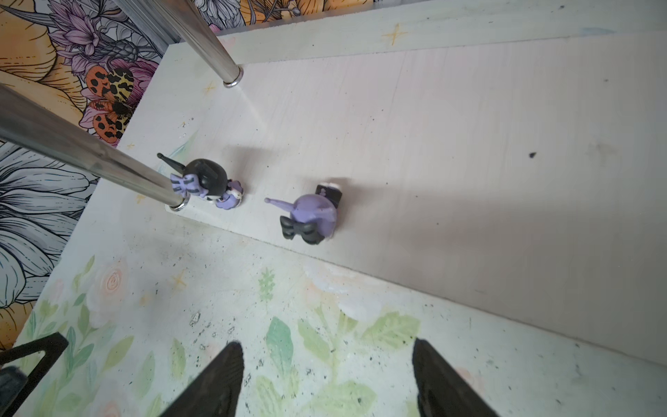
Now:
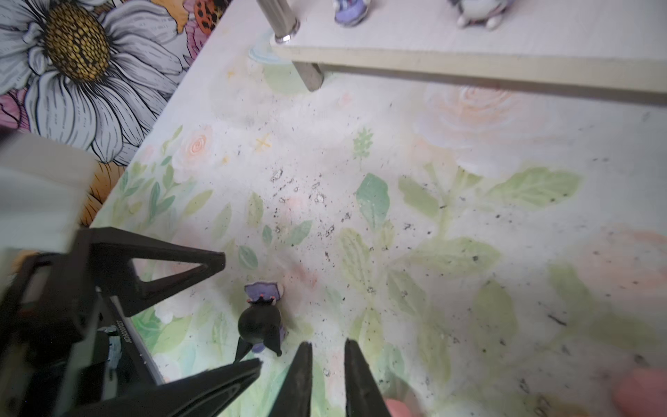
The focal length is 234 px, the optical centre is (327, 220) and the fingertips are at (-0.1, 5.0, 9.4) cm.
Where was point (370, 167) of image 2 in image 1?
[275, 310]
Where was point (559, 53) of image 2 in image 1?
[373, 254]
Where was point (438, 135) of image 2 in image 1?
[323, 279]
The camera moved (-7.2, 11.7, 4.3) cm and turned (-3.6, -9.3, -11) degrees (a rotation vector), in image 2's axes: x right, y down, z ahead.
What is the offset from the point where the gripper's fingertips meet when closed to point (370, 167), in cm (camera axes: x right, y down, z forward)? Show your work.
Same point in image 1: (275, 310)
Lens distortion: small, but non-square pixels can throw off triangulation
Estimated depth ≈ 22.8 cm
Right of the camera ≈ 4.2 cm
Down from the camera ≈ -4.8 cm
From the fingertips = (right, down, depth) − fingertips = (4.2, -4.8, 22.8) − (-0.1, 5.0, 9.4) = (4.3, -9.8, 13.4) cm
Between the fingers? no
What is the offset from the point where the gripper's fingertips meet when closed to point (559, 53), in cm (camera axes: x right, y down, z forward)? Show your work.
Same point in image 1: (373, 254)
Lens distortion: small
Without the rotation = (373, 254) rotated by (3.6, 9.3, 11) degrees = (407, 252)
Disparity in y = 252 − 53 = 199 px
Pixels from centre = 252 − 220 = 32 px
Depth = (focal length × move down − pixels from centre × move ahead) / disparity = (234 × 11.7 − 32 × 4.3) / 199 = (2737.8 − 137.6) / 199 = 2600.2 / 199 = 13.1 cm
Right of the camera ≈ 13.0 cm
Down from the camera ≈ -8.8 cm
From the fingertips = (right, down, depth) − fingertips = (13.0, -8.8, 13.1) − (-0.1, 5.0, 9.4) = (13.1, -13.8, 3.7) cm
Between the fingers? no
